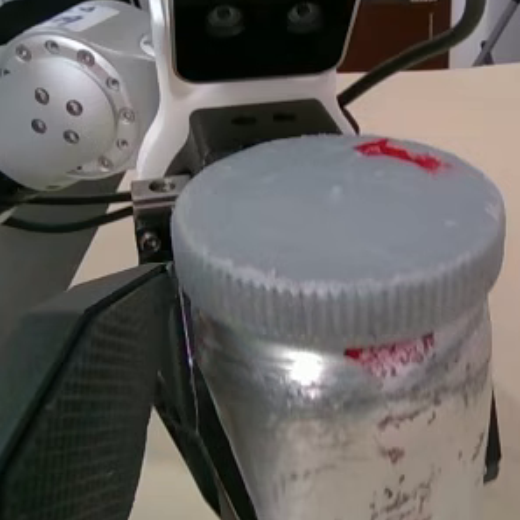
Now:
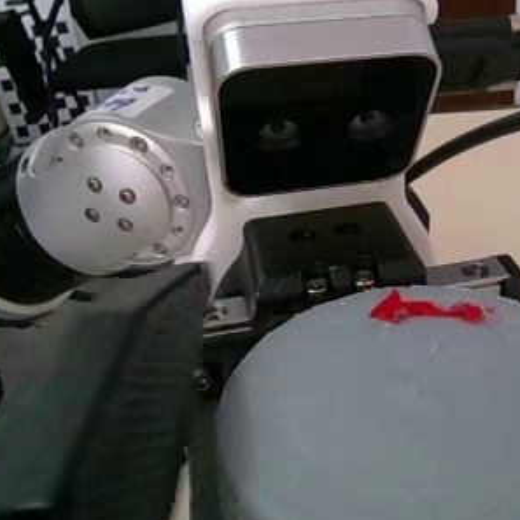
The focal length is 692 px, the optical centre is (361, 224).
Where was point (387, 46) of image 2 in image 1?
out of view
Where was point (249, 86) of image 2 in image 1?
out of view
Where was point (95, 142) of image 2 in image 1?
[42, 55]
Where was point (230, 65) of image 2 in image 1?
out of view
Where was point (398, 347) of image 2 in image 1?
[330, 164]
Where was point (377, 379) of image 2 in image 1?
[312, 183]
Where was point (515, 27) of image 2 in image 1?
out of view
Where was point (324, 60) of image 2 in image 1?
out of view
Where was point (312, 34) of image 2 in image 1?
out of view
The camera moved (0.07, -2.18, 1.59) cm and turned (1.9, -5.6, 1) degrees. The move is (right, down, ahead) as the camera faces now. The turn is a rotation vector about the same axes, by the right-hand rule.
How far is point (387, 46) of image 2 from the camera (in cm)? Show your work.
Same point in image 1: out of view, so can't triangulate
Depth by eye ≈ 12.7 cm
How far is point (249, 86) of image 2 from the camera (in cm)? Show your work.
Same point in image 1: out of view, so can't triangulate
Depth by eye ≈ 12.5 cm
